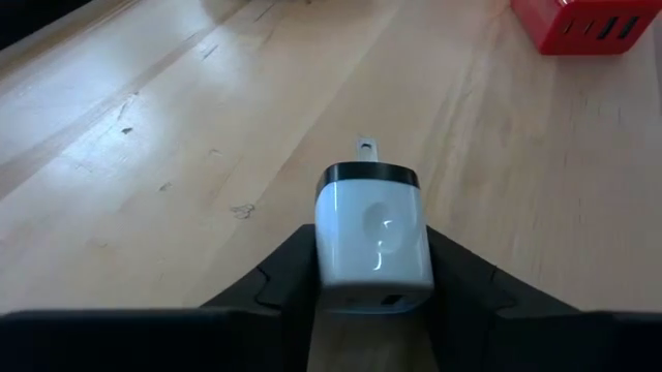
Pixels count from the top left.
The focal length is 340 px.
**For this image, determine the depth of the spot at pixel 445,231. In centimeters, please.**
10.5 centimeters

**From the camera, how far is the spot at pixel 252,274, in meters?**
0.072 meters

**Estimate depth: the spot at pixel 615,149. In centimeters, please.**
12.1 centimeters

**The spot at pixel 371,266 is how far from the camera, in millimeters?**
81 millimeters

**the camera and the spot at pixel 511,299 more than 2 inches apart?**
yes

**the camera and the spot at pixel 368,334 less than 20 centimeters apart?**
yes

